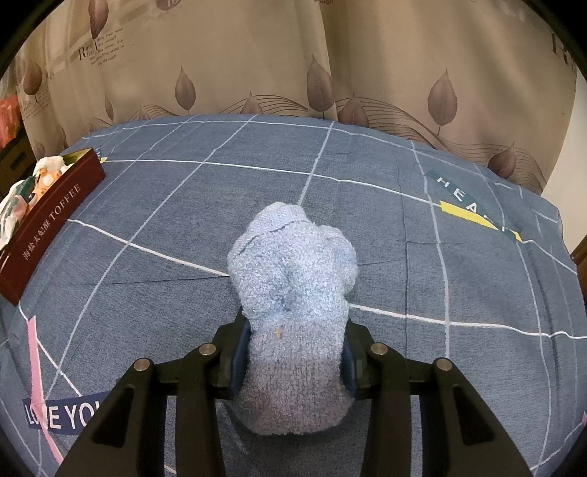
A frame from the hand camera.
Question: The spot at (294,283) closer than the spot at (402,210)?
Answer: yes

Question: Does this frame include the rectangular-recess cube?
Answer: no

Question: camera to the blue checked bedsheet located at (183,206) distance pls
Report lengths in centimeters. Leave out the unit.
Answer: 18.1

